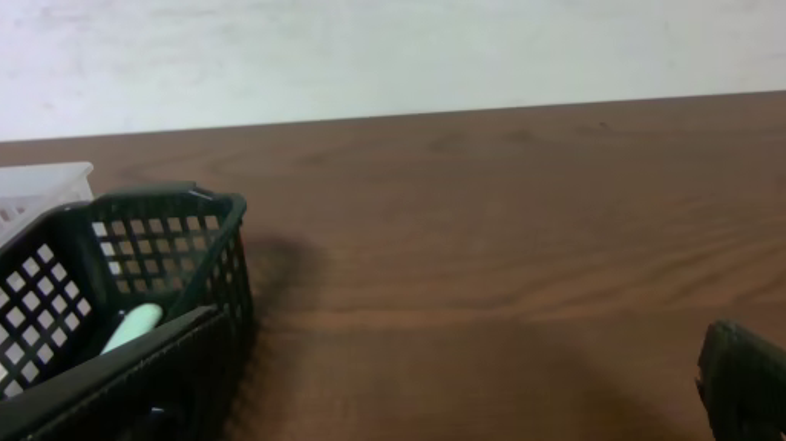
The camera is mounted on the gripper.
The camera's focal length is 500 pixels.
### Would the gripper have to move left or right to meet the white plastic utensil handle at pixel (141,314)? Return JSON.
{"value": "left"}

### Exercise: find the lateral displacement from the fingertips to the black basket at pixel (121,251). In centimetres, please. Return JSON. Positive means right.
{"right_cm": -22.5}

